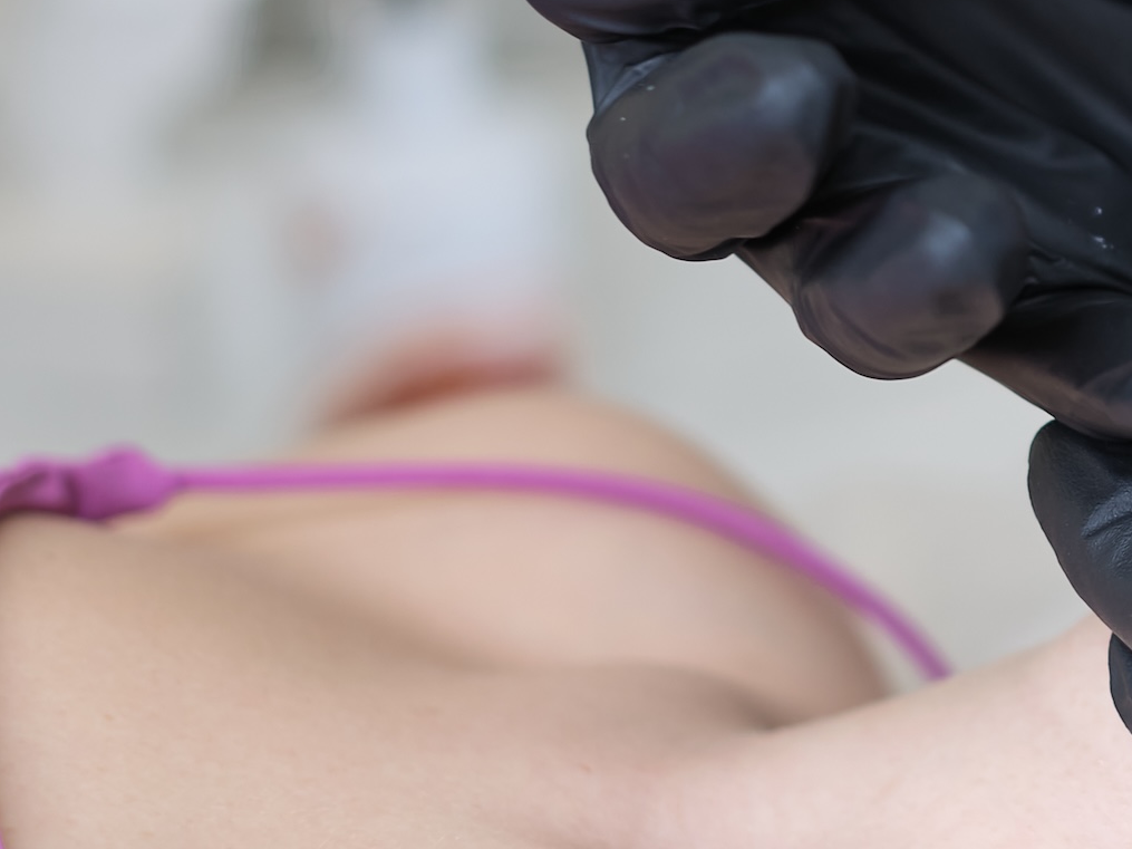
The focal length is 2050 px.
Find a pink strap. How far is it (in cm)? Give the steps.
Location: (588, 489)
Edges: (166, 470), (949, 668)
Span in pixels = sqrt((949 - 166)^2 + (668 - 470)^2) = 808 px
Physical span: about 15.2 cm
Depth = focal length * physical span / span in pixels = 2050 * 15.2 / 808 = 38.6 cm
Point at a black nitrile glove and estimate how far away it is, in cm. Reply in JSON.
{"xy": [1009, 70], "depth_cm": 30.4}
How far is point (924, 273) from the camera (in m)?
0.235
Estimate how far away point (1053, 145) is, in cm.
30.5
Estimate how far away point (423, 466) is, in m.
0.382
